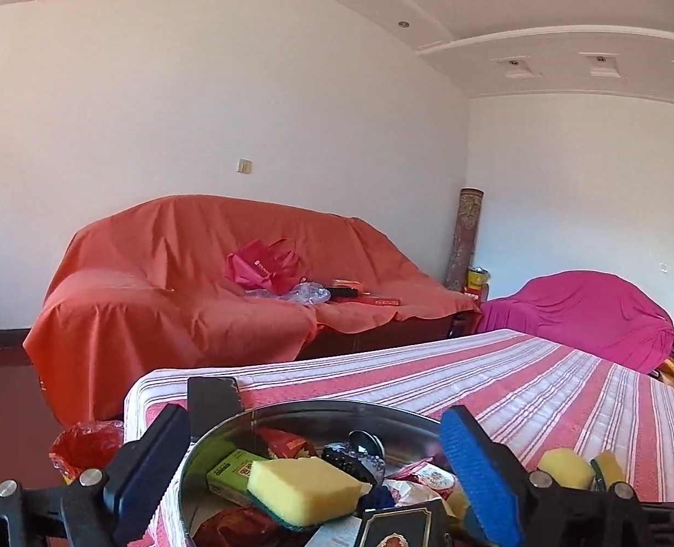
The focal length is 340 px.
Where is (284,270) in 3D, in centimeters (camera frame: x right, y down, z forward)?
(-26.8, -1.5, 170.1)

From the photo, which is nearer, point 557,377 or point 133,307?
point 557,377

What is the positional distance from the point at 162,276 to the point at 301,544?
1244mm

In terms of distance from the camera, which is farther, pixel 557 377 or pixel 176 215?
pixel 176 215

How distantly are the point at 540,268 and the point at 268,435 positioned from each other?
11.199 ft

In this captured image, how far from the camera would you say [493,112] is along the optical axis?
11.114 ft

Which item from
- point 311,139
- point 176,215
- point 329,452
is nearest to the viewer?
point 329,452

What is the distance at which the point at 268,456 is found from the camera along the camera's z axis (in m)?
0.266

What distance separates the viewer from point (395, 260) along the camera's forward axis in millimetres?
2336

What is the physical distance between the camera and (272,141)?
208.2cm

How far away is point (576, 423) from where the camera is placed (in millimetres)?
439

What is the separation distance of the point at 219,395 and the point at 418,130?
3206mm

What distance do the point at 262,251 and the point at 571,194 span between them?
9.847ft

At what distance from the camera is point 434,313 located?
179.5 centimetres

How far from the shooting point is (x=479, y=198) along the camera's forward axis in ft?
11.547

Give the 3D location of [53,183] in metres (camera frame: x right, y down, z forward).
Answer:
(-1.466, -0.539, 1.251)

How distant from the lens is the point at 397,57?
108.39 inches

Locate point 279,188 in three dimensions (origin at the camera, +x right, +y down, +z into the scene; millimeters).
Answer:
(-371, -570, 2161)

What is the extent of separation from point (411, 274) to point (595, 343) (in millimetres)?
1366

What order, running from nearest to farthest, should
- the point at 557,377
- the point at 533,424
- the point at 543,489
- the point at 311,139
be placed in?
the point at 543,489
the point at 533,424
the point at 557,377
the point at 311,139

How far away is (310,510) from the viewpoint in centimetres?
17.1

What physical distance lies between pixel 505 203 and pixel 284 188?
2466mm

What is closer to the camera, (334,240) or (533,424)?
(533,424)
